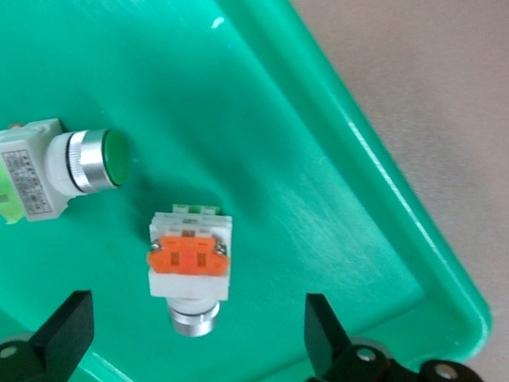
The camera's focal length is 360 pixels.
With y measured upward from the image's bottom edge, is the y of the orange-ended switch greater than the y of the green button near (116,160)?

no

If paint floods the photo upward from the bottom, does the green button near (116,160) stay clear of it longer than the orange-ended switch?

yes

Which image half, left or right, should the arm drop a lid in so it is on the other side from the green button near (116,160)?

right

